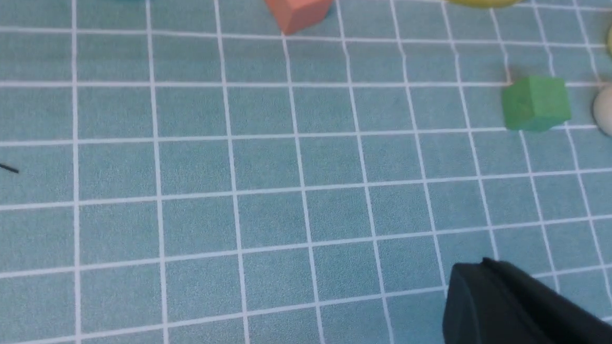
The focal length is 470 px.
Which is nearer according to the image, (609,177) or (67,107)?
(67,107)

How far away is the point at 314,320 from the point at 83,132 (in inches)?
7.45

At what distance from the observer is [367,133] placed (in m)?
0.35

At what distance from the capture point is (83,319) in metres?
0.27

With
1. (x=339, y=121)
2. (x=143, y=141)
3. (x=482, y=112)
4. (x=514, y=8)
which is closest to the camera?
(x=143, y=141)

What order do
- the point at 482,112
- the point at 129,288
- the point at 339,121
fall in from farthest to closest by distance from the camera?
the point at 482,112 → the point at 339,121 → the point at 129,288

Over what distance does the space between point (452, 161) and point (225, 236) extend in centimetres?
18.1

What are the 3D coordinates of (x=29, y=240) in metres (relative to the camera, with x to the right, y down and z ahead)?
(-0.160, 0.040, 0.272)

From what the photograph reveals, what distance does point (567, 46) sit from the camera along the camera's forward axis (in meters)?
0.43

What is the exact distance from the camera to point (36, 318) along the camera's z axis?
262 millimetres

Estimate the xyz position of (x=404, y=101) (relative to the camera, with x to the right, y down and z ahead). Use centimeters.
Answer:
(7.6, -5.5, 36.8)

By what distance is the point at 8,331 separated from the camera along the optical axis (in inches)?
10.09

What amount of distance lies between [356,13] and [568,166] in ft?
0.69

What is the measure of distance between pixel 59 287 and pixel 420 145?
260mm

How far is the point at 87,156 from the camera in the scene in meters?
0.29

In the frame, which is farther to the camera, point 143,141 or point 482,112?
point 482,112

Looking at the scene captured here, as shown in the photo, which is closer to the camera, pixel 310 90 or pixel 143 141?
pixel 143 141

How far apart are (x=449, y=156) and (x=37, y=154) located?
0.928 feet

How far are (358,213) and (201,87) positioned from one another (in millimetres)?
140

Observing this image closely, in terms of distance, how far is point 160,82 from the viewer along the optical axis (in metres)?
0.32

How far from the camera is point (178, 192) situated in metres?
0.30

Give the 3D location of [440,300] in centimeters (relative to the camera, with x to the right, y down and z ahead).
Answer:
(9.3, 9.0, 33.0)

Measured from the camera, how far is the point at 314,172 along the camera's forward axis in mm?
332
